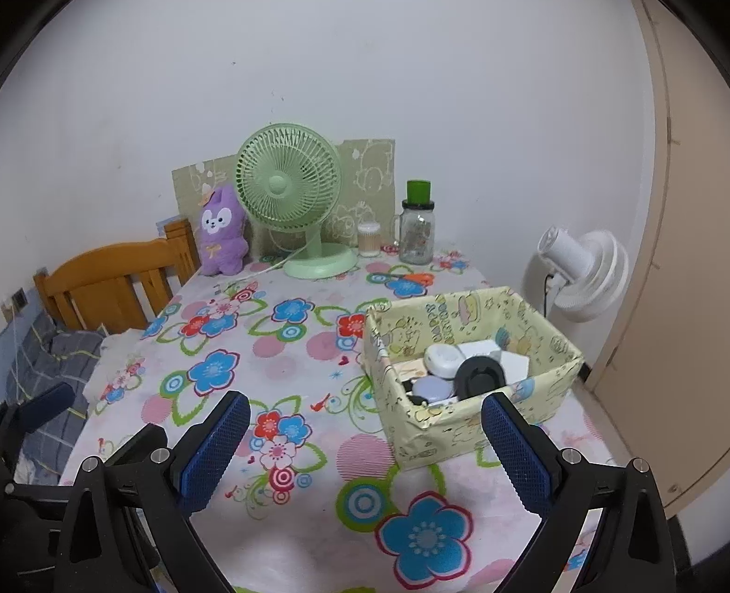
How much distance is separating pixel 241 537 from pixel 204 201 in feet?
2.335

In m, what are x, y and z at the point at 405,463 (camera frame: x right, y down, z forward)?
(0.036, 0.146, 0.221)

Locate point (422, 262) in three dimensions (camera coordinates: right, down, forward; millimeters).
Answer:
(129, -78, 634)

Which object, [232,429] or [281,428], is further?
[281,428]

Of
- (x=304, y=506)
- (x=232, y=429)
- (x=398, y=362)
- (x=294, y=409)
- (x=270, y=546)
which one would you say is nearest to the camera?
(x=232, y=429)

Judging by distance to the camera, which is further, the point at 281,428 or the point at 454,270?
the point at 454,270

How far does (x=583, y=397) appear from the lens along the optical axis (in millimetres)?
1057

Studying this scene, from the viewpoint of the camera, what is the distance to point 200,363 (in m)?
0.378

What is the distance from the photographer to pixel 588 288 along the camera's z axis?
1.915 ft

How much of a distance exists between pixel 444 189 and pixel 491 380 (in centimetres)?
56.7

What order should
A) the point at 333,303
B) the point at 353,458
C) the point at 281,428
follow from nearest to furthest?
the point at 353,458 < the point at 281,428 < the point at 333,303

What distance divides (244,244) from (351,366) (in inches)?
17.58

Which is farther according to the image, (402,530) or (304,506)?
(304,506)

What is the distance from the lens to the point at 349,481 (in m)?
0.231

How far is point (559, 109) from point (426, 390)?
882mm

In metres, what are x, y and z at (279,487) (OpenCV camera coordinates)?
(-0.083, 0.182, 0.223)

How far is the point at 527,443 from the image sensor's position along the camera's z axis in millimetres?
70

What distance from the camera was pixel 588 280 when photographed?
59.4 centimetres

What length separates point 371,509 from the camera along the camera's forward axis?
203 millimetres

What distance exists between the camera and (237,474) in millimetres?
229

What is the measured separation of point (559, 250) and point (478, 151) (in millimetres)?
331

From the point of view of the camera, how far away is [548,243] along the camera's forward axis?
64.4cm

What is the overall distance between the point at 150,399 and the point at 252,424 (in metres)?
0.180
